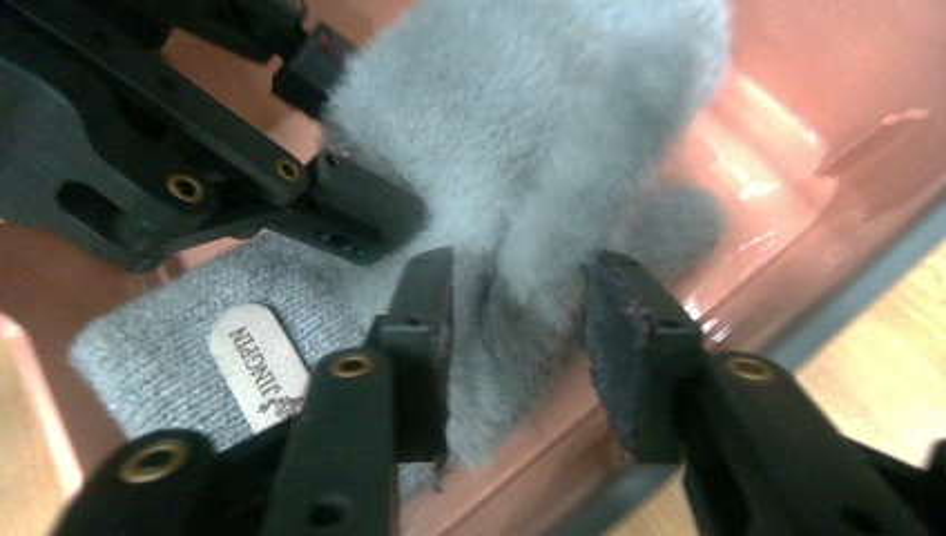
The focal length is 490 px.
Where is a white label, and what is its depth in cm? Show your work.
Pixel: (257, 362)
Opposite edges: (225, 382), (291, 345)
Span in the image = sqrt((291 - 225)^2 + (382 - 345)^2) = 76 px
Actual span ≈ 1.6 cm
Distance from the camera = focal length * actual span / span in the image = 490 * 1.6 / 76 = 10.3 cm
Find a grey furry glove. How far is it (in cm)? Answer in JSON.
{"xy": [525, 123], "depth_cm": 12.5}
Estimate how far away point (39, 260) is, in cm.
16.1
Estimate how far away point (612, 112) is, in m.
0.113
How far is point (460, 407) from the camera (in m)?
0.118
